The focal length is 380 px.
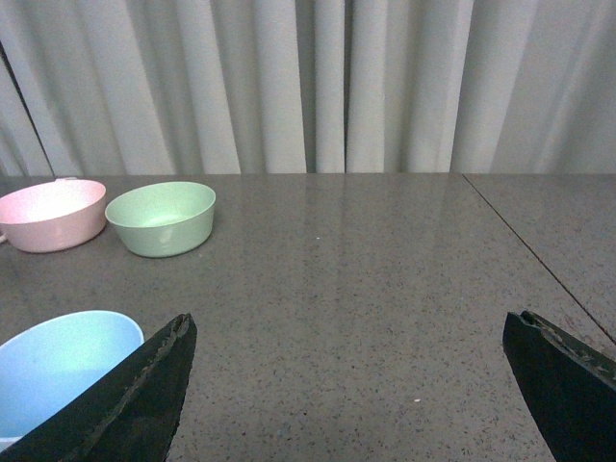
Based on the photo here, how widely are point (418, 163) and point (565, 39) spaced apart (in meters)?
0.265

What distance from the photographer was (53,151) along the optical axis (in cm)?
62.6

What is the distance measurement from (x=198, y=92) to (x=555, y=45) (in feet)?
1.736

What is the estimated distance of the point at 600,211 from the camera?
0.504 m

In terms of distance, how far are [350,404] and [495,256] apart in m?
0.251

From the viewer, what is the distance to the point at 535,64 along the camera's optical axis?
566 mm

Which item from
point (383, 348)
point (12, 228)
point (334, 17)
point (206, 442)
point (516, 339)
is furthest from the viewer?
point (334, 17)

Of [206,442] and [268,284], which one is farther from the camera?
[268,284]

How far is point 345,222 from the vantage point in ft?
1.577

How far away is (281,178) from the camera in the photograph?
609mm

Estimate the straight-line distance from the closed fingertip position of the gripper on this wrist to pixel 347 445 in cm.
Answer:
16.7

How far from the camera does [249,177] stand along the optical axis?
0.614m

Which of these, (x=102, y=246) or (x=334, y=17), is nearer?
(x=102, y=246)

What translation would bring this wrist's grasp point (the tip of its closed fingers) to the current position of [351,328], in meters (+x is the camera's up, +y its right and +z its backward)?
(-0.055, 0.028, -0.217)

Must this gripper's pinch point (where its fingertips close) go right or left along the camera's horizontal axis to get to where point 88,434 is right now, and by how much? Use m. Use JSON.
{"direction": "left", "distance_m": 0.043}

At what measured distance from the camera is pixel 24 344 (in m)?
0.202

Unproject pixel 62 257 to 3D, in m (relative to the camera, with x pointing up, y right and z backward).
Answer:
(-0.024, -0.270, -0.417)

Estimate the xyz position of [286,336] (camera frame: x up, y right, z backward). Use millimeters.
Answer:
(-82, -18, -311)

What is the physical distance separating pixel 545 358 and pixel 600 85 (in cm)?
68.3

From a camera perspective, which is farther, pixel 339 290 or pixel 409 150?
pixel 409 150

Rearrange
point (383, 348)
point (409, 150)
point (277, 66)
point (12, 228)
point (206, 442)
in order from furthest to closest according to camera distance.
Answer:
point (409, 150) → point (277, 66) → point (12, 228) → point (383, 348) → point (206, 442)

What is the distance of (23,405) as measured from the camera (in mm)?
202

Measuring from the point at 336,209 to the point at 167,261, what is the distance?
0.224 metres

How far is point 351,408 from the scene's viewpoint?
252 millimetres

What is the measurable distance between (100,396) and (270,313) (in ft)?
0.888

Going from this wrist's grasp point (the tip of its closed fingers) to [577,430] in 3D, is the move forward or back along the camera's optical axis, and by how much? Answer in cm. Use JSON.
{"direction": "back", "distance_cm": 2.4}

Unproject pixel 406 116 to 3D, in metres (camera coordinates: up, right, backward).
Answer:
(0.192, 0.159, -0.618)
